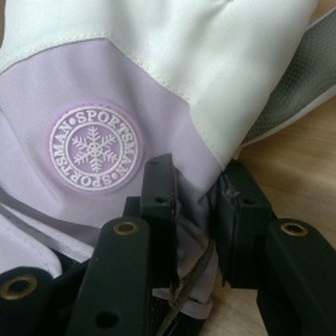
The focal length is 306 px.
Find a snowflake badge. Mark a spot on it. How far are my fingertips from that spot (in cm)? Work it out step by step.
Where the fingertips would meet: at (185, 185), depth ~ 11.2 cm
Snowflake badge: at (95, 147), depth ~ 8.6 cm
Ahead = object depth - fingertip depth = 8.6 - 11.2 = -2.6 cm
Right of the fingertips ~ -2.8 cm
Down from the fingertips ~ -1.2 cm
Straight-line distance = sqrt(ahead**2 + right**2 + down**2) = sqrt((-2.6)**2 + (-2.8)**2 + (-1.2)**2) = 4.0 cm
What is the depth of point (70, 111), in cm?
8.6
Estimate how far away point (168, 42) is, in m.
0.083
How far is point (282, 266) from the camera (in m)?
0.062
